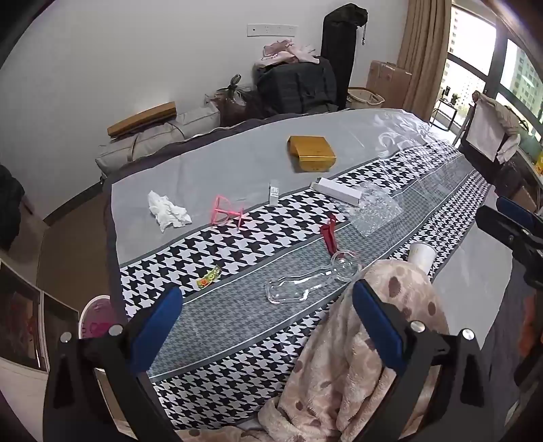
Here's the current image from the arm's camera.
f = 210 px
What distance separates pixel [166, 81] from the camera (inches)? 34.9 in
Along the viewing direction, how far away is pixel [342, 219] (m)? 0.421 m
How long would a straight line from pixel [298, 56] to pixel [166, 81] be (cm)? 79.4 cm
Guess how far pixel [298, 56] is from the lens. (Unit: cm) 92.8 cm
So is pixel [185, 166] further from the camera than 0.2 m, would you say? yes
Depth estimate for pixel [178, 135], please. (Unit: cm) 86.6 cm
